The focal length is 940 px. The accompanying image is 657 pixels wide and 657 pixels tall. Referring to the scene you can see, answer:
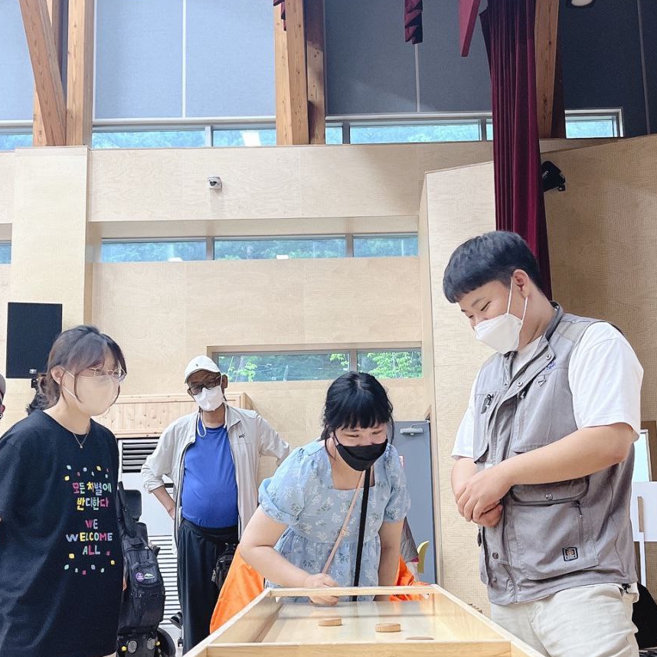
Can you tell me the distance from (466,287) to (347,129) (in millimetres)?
7459

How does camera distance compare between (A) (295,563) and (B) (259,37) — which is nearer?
(A) (295,563)

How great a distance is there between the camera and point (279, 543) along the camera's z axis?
256cm

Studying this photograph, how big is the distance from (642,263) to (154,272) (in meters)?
4.29

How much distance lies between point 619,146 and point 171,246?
413 cm

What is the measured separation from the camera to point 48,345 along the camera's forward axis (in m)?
7.50

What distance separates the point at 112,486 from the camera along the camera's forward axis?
92.7 inches

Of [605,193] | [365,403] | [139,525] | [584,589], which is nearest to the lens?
[584,589]

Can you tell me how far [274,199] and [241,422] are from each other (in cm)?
469

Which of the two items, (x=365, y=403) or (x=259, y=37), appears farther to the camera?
(x=259, y=37)

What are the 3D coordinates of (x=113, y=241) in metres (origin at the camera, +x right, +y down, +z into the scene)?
(-2.01, -0.81, 8.88)

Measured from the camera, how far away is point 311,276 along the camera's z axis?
339 inches

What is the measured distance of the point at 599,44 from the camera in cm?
914

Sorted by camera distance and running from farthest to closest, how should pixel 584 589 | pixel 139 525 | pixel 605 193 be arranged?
pixel 605 193, pixel 139 525, pixel 584 589

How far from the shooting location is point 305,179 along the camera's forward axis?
8579 millimetres

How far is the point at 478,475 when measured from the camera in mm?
1815

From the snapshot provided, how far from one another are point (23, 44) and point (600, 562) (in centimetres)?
880

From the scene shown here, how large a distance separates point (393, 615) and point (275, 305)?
6.56m

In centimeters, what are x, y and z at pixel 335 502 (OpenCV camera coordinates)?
(2, 47, 250)

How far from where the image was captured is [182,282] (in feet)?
28.1

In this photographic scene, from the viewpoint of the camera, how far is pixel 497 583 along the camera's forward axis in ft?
6.18

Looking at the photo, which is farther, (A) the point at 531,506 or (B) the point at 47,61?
(B) the point at 47,61

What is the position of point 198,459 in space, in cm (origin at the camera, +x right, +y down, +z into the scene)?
(-56, 56, 403)
